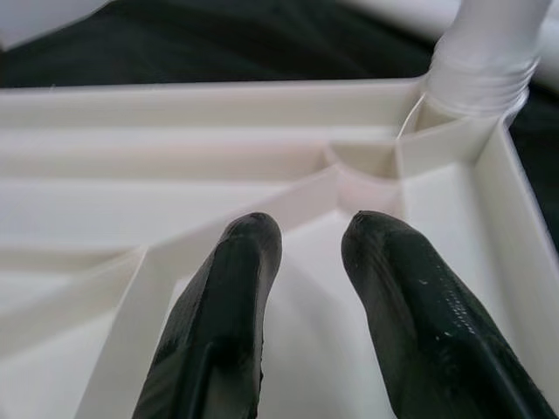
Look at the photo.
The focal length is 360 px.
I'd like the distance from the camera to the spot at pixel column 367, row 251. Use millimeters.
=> 81 millimeters
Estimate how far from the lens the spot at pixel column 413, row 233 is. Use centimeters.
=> 7.6 centimeters
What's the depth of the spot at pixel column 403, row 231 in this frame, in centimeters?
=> 7.7 centimeters
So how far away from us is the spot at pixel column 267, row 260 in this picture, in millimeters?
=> 81 millimeters
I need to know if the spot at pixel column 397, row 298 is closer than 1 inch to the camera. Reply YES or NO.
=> NO
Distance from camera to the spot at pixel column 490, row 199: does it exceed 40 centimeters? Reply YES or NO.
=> NO
